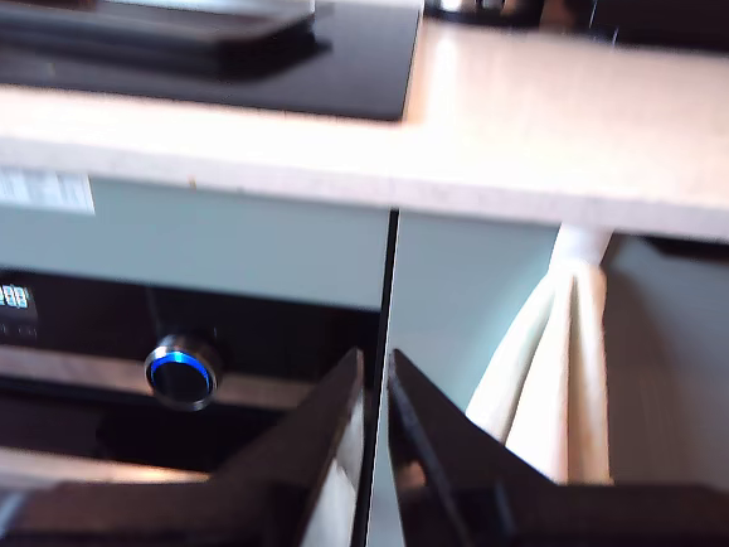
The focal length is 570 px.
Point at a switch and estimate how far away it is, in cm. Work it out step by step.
Location: (183, 372)
Endpoints: (148, 357), (217, 387)
Span in pixels = sqrt((217 - 148)^2 + (387 - 357)^2) = 75 px
True span ≈ 5.2 cm
Depth = focal length * true span / span in pixels = 570 * 5.2 / 75 = 39.5 cm
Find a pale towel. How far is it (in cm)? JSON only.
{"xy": [547, 372], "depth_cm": 32.8}
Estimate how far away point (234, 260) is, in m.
0.359
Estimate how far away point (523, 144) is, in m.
0.345
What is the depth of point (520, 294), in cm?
34.6
